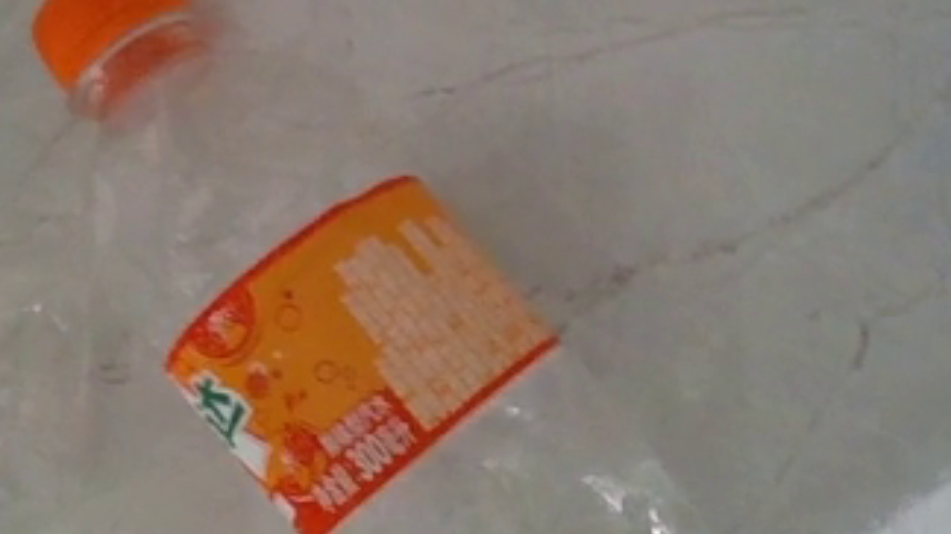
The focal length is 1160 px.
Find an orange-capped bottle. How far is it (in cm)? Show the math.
Position in the image: (362, 353)
Endpoints: (214, 432), (460, 228)
Apparent size = sqrt((460 - 214)^2 + (432 - 228)^2) = 320 px
Actual size ≈ 5.5 cm
Depth = focal length * actual size / apparent size = 1160 * 5.5 / 320 = 19.9 cm
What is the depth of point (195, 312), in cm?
19.4
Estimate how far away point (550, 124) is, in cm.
23.3
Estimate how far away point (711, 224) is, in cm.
22.8
